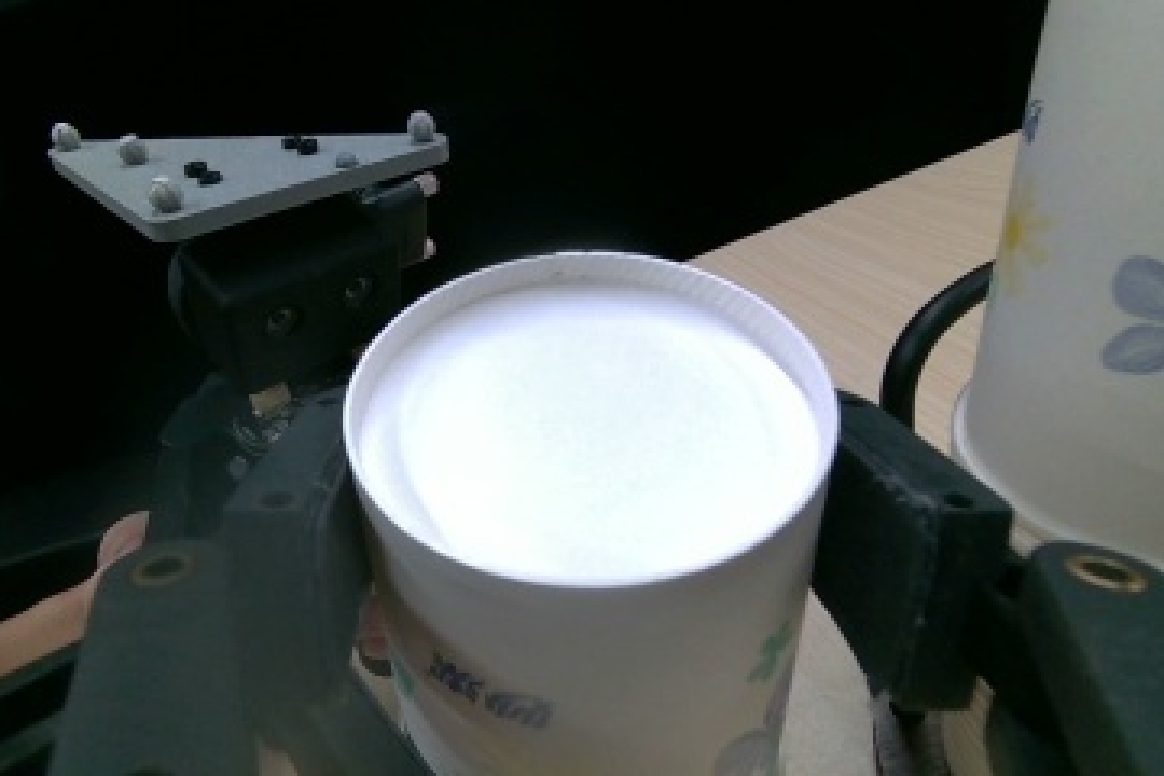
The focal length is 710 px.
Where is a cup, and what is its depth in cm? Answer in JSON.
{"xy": [593, 412], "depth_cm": 8.3}
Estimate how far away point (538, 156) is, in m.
0.67
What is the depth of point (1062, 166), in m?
0.10
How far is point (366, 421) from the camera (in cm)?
8.3
